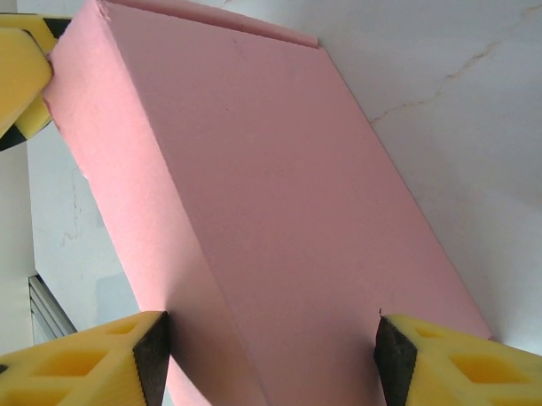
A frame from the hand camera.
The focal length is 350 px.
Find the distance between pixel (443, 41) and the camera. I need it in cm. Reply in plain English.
In this image, the depth of pixel (443, 41) is roughly 13.0 cm.

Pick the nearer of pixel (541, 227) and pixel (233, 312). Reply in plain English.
Of pixel (233, 312) and pixel (541, 227), the one nearer the lens is pixel (233, 312).

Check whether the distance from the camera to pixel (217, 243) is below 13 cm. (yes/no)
yes

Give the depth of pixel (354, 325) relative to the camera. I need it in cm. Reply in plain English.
The z-distance from the camera to pixel (354, 325) is 9.2 cm.

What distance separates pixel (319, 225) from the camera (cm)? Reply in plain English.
Pixel (319, 225) is at a depth of 10.3 cm.

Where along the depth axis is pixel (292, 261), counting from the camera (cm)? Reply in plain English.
The depth of pixel (292, 261) is 9.0 cm.

